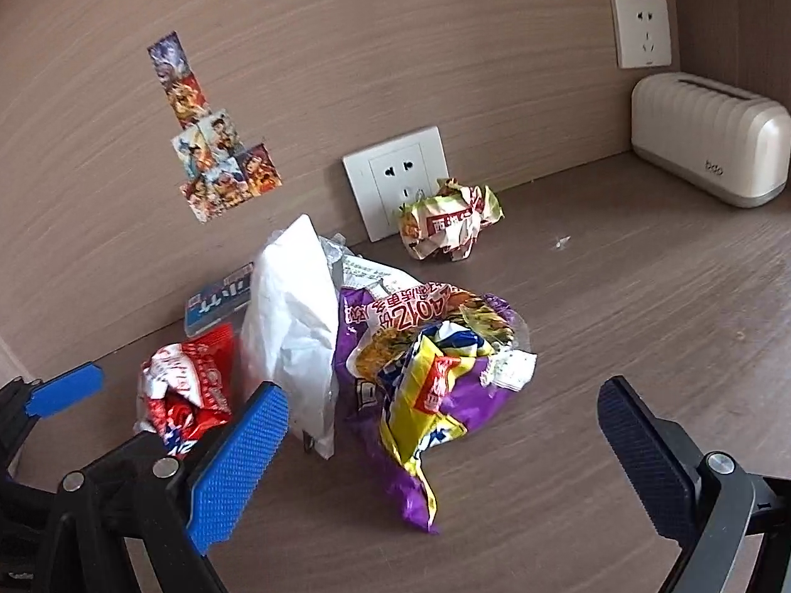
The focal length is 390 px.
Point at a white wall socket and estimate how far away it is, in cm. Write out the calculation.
Pixel: (400, 171)
Endpoints: (356, 199), (446, 168)
Size in pixels = √((446 − 356)² + (199 − 168)²) = 95 px
Physical size ≈ 8.3 cm
Distance from the camera = focal length × physical size ÷ size in pixels = 390 × 8.3 ÷ 95 = 34.1 cm
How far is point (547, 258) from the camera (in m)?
0.277
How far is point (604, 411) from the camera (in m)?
0.103
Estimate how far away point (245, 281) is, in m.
0.290
